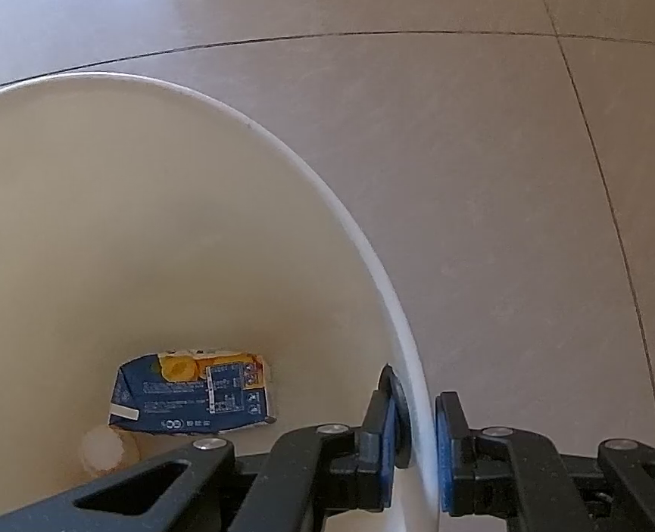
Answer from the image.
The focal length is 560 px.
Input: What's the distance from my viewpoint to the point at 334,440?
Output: 3.7 in
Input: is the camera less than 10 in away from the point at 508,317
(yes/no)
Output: no
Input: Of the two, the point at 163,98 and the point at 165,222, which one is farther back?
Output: the point at 165,222
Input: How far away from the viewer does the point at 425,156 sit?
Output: 17.9 in
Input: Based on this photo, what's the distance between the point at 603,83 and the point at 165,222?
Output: 17.7 in
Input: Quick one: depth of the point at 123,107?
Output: 6.5 in
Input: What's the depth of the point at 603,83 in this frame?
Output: 19.0 in
